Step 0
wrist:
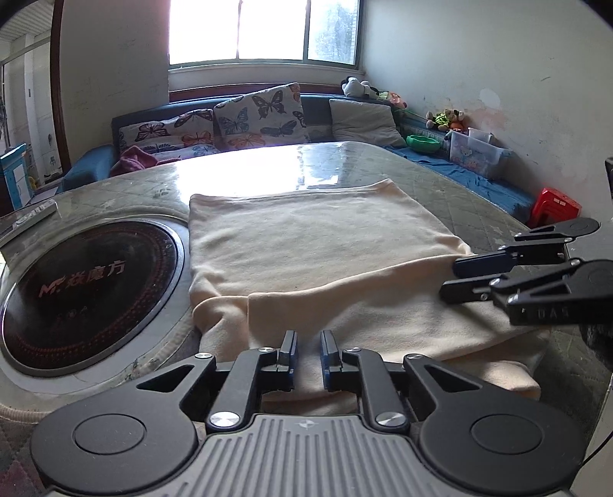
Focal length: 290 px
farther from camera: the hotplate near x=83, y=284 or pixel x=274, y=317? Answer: the hotplate near x=83, y=284
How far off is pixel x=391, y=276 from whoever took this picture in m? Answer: 0.22 metres
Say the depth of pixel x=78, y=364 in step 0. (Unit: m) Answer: 0.15 metres
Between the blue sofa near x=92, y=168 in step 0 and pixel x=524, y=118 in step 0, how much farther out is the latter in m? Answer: 0.43 metres
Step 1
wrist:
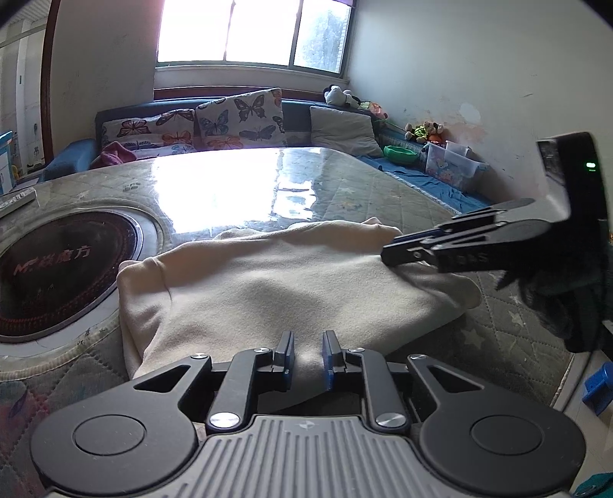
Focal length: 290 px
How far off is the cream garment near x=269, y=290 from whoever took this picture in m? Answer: 0.20 metres
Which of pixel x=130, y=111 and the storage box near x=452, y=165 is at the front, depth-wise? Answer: pixel x=130, y=111
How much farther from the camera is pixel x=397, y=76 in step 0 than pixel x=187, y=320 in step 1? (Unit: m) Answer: 2.13 metres
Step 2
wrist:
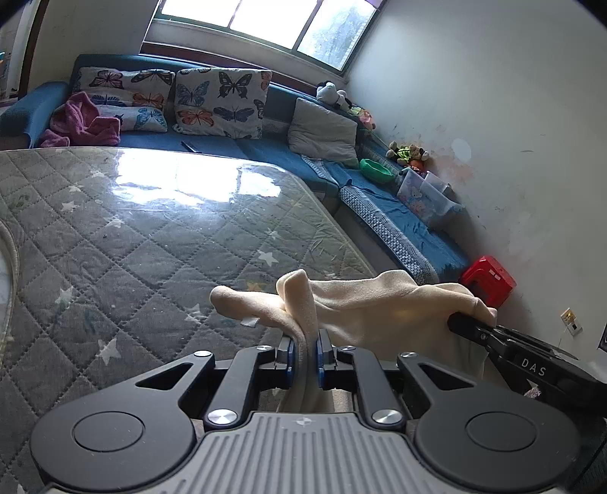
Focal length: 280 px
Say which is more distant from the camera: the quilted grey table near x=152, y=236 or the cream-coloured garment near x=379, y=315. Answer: the quilted grey table
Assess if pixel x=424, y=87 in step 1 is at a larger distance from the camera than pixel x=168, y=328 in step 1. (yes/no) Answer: yes
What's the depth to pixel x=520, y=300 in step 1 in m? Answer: 0.28 metres
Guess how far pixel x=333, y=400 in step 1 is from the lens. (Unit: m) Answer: 0.16 metres
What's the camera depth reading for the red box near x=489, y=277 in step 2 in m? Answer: 1.40 metres
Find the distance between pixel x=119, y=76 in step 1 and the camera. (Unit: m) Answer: 1.25 metres
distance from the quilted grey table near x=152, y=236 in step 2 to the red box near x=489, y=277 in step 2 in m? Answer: 1.68 metres
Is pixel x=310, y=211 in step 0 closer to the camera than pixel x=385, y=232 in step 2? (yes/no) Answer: yes
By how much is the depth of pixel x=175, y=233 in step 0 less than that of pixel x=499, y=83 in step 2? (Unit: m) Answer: 1.09 metres
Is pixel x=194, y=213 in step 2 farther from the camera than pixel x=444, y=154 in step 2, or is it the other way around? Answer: pixel x=444, y=154 in step 2
